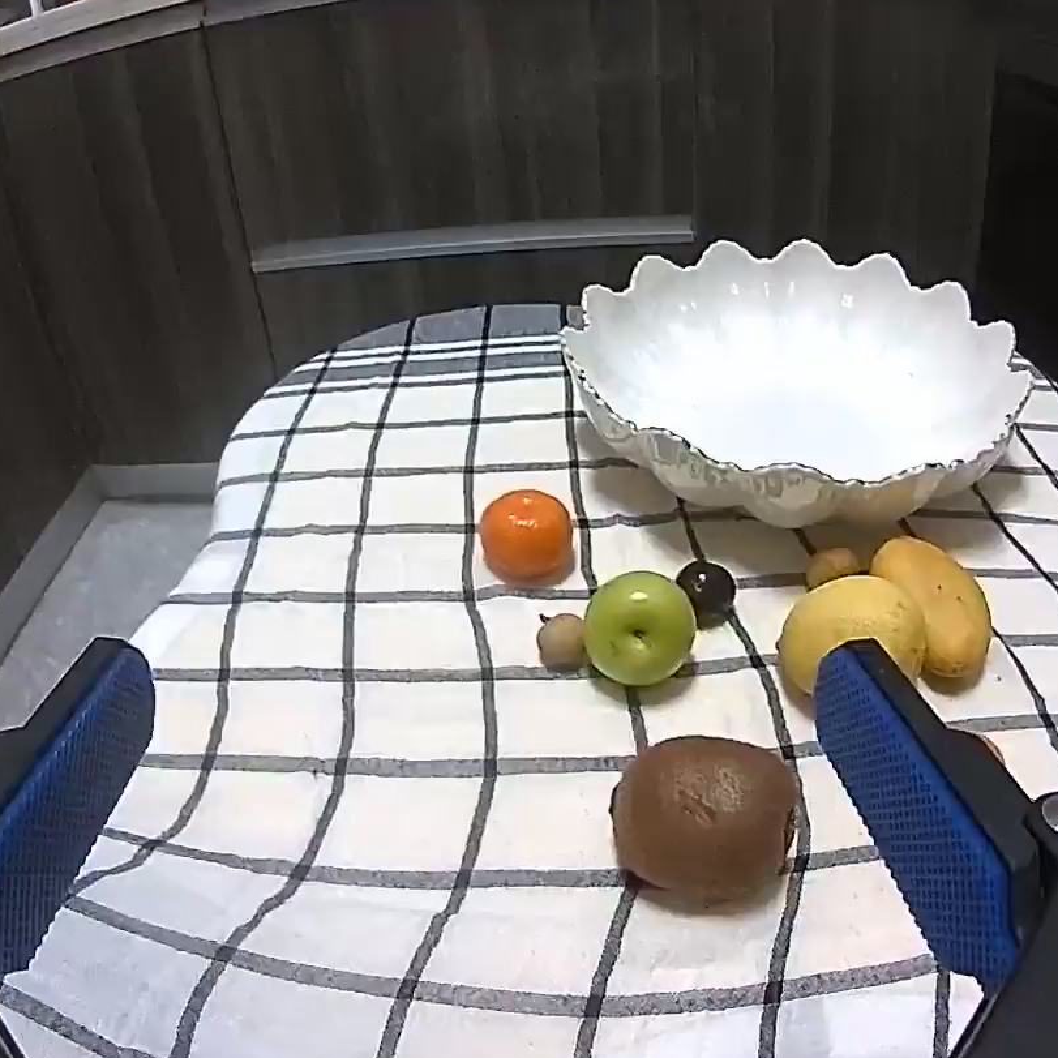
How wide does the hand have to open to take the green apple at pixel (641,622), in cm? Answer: 4.7 centimeters
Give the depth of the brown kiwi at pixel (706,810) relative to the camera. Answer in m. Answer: 0.226 meters
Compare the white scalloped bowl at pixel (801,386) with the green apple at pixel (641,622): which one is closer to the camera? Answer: The green apple
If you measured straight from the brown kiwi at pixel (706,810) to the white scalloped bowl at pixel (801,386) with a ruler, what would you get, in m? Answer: 0.359 meters
